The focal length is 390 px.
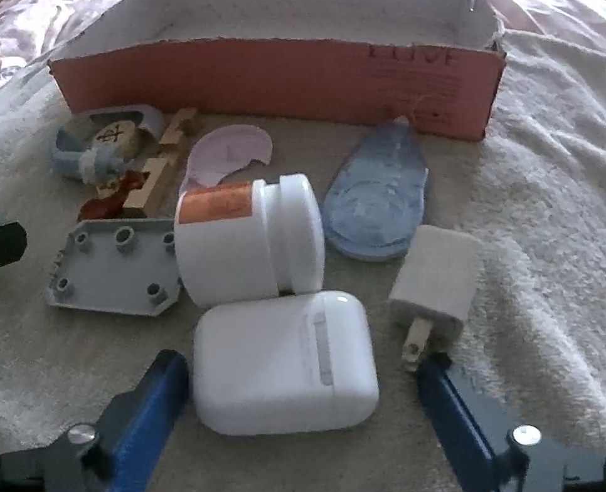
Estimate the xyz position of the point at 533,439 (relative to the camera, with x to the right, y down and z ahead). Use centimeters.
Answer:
(5.0, 4.1, 6.4)

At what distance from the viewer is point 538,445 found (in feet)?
0.201

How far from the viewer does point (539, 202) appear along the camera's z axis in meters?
0.156

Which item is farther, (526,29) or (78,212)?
(526,29)

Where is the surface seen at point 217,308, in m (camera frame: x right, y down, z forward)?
(-0.026, 0.019, 0.116)

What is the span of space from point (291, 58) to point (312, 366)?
0.133 metres

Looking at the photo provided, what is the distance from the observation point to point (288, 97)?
0.590 ft

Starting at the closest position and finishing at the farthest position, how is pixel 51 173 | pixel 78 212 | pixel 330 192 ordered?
pixel 330 192 → pixel 78 212 → pixel 51 173

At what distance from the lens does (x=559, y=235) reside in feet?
0.474

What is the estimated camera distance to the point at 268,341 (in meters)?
0.106

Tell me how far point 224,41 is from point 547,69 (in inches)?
9.58

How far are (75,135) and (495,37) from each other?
258mm

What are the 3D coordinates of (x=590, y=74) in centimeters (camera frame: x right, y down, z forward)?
(25.0, -15.1, 24.0)

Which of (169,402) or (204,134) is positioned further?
(204,134)

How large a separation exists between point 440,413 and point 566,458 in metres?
0.039

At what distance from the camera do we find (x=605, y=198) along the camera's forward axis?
0.155 meters

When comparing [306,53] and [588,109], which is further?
[588,109]

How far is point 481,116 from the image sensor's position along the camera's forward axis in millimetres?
167

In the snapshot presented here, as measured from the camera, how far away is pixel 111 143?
187mm

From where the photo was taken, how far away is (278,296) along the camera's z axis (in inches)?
4.60

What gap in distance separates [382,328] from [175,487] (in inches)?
3.42

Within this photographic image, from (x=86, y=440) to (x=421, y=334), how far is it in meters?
0.097

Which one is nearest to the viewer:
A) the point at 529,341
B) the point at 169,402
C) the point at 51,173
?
the point at 169,402
